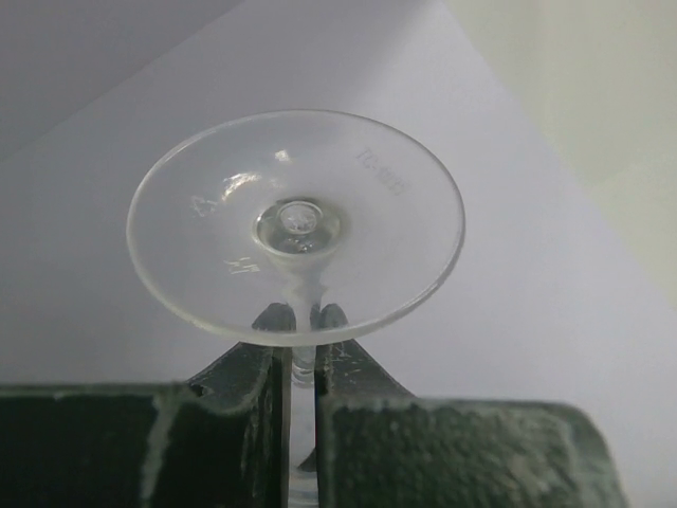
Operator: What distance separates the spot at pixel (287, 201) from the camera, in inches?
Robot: 4.1
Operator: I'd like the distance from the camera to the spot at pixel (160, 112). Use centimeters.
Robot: 68.7
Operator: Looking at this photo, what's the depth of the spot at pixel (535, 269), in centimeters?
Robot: 64.0
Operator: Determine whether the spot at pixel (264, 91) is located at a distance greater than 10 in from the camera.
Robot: Yes
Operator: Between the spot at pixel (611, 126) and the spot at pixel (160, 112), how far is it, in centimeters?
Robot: 70.2
